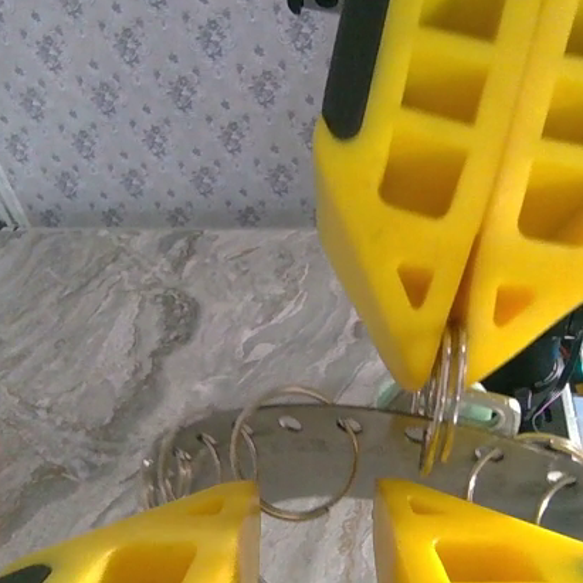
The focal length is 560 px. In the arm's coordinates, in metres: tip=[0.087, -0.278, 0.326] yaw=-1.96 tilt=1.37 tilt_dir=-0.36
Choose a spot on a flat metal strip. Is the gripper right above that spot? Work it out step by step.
Flat metal strip: pixel (392, 451)
Spot straight below the gripper: below the image
Offset right in the image ≈ 0.015 m
Offset up in the image ≈ 0.015 m
Image right, in the arm's axes = (cos(yaw), sin(yaw)) = (cos(-1.96), sin(-1.96)) = (-0.379, -0.925)
Image up, in the arm's axes = (-sin(yaw), cos(yaw)) = (0.925, -0.379)
Move = offset right × image right + offset up × image up = 0.015 × (-0.379, -0.925) + 0.015 × (0.925, -0.379) = (0.008, -0.020) m
Target = tip + move = (0.087, -0.278) + (0.008, -0.020) = (0.095, -0.298) m
Length of the move = √(0.008² + (-0.020)²) = 0.022 m
Lined up (within 0.02 m)? 0.022 ≥ 0.02, so no
